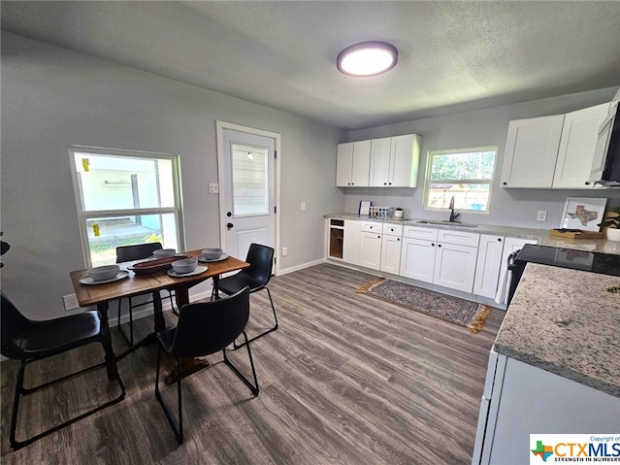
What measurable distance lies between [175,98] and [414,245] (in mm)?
3337

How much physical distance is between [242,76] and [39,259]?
2.34 metres

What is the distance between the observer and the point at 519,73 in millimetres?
2186

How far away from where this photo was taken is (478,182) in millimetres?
3392

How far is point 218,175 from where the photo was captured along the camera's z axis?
2994mm

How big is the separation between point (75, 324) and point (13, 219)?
3.42 ft

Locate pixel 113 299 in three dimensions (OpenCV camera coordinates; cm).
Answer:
(-109, 37, 138)

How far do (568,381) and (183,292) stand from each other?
204 cm

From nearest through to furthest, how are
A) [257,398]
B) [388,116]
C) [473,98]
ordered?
[257,398]
[473,98]
[388,116]

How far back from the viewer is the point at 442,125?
3567 millimetres

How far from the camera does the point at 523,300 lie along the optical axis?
3.45 ft

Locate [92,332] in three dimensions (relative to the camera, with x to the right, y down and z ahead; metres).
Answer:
(-1.34, 0.62, 1.55)

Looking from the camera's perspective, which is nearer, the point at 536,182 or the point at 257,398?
the point at 257,398

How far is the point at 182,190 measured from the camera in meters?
2.73

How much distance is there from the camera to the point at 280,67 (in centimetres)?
220

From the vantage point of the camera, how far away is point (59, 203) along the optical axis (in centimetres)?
208

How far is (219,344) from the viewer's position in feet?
4.82

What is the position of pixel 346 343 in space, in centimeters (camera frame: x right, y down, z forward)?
(33, 98, 223)

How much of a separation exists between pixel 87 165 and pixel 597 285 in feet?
12.0

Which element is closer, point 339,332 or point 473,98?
point 339,332

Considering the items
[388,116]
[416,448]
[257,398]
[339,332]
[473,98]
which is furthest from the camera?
[388,116]

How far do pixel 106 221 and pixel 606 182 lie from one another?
4.26 metres

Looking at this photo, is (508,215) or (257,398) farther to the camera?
(508,215)
